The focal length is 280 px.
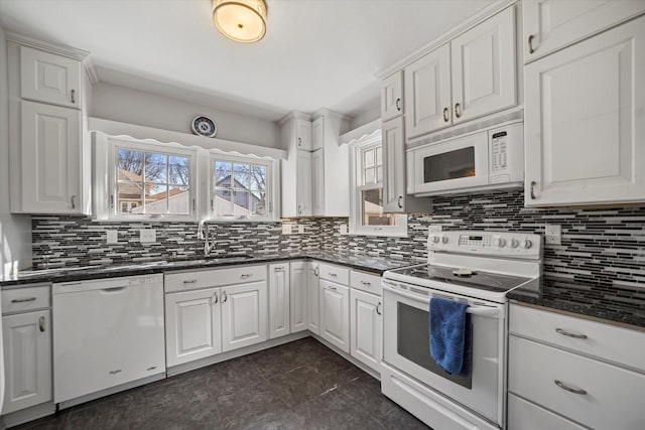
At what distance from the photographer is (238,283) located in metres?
2.50

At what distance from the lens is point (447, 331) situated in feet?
4.82

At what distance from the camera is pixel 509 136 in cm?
159

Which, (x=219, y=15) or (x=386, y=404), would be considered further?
(x=386, y=404)

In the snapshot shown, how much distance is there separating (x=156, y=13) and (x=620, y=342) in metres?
2.80

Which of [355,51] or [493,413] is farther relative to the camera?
[355,51]

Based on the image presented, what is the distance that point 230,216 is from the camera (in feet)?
10.1

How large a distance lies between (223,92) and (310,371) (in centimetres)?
265

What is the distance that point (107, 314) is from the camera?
76.8 inches

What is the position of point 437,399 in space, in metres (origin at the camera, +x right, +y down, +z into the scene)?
(0.66, 1.06, 1.59)

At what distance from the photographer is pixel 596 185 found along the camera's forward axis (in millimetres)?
1280

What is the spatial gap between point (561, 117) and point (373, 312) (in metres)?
1.65

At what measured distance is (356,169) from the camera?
3.21m

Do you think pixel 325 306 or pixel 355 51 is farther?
pixel 325 306

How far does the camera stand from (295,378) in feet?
7.17

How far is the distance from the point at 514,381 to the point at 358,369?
1.27 metres

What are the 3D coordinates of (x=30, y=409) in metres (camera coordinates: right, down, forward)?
(-1.84, 1.22, 1.75)

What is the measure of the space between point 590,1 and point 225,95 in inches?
104

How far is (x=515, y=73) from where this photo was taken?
5.10ft

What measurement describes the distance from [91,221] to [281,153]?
1920 millimetres

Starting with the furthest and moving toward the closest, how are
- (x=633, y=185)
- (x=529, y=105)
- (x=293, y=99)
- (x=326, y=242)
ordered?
(x=326, y=242)
(x=293, y=99)
(x=529, y=105)
(x=633, y=185)

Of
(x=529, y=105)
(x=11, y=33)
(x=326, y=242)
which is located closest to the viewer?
(x=529, y=105)

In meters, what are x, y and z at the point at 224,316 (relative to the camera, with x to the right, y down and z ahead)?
(-0.86, 0.89, 2.43)
